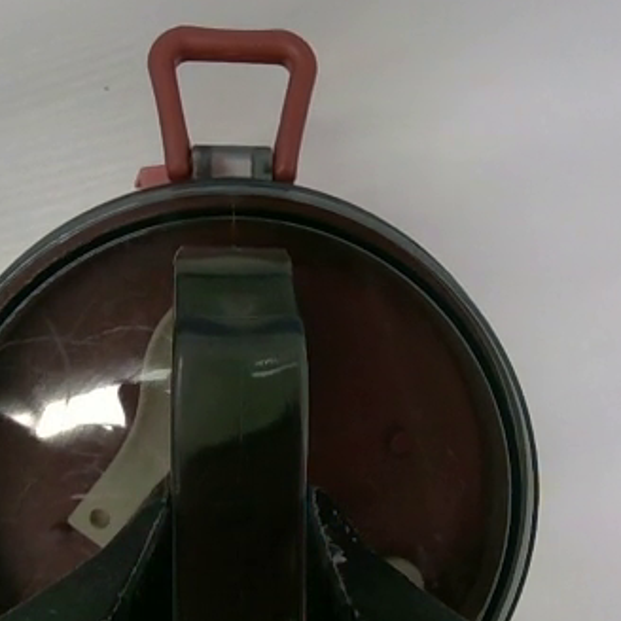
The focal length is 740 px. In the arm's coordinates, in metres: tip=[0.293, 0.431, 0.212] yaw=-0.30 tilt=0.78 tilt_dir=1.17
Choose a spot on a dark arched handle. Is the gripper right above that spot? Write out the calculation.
Dark arched handle: at (188, 42)
Spot straight below the gripper: (238, 498)
Error right in the image ≈ -0.009 m
Error up in the image ≈ 0.097 m
Image right, in the arm's axes = (cos(yaw), sin(yaw)) = (cos(-0.30), sin(-0.30)) = (0.955, -0.296)
Image up, in the arm's axes = (-sin(yaw), cos(yaw)) = (0.296, 0.955)
Move = error right · image right + error up · image up = -0.009 · (0.955, -0.296) + 0.097 · (0.296, 0.955) = (0.020, 0.095) m
Goal = tip + move = (0.293, 0.431) + (0.020, 0.095) = (0.313, 0.526) m
Length of the move = √(0.020² + 0.095²) = 0.097 m
Lined up (within 0.02 m)? 0.097 ≥ 0.02, so no
